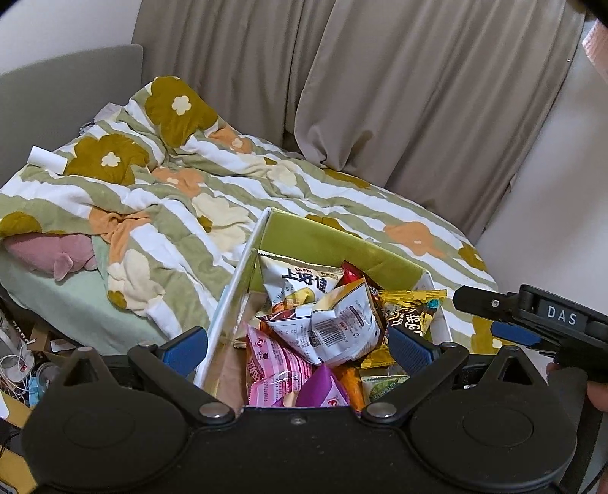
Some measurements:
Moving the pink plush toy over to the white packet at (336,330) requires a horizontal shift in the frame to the right.
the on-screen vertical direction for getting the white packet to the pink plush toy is up
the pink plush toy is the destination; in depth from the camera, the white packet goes farther
